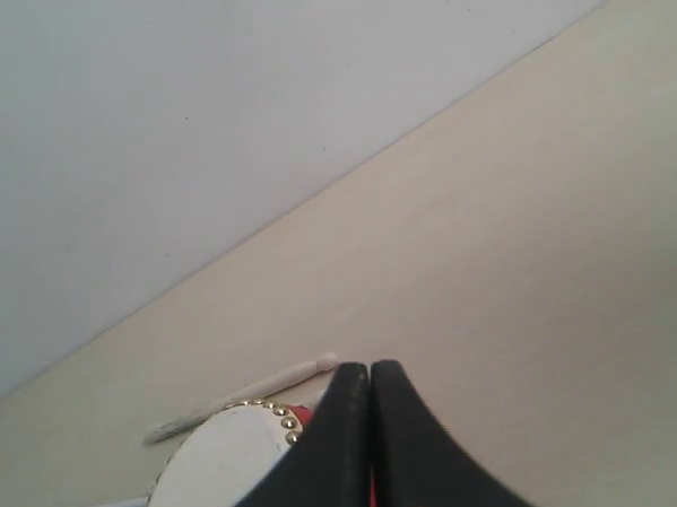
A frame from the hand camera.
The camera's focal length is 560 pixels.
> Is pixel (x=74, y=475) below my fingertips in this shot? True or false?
True.
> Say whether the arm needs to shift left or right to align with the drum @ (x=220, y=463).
Left.
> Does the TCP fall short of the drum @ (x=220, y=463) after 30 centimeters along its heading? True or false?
False.
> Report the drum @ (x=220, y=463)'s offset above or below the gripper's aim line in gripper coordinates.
14.6 centimeters down.
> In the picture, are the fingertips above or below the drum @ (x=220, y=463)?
Above.
